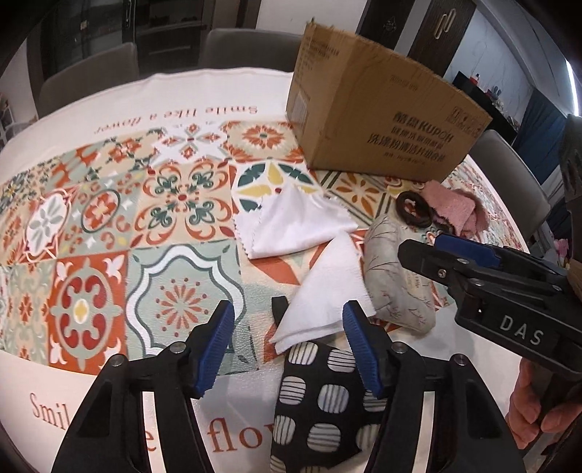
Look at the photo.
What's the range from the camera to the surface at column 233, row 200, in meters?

0.195 m

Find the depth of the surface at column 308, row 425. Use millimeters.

88 mm

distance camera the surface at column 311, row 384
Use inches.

4.2 in

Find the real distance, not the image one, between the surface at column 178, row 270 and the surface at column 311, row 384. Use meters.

0.120 m

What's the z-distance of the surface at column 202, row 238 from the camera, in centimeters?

17.0 cm

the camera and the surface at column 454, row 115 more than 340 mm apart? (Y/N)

N

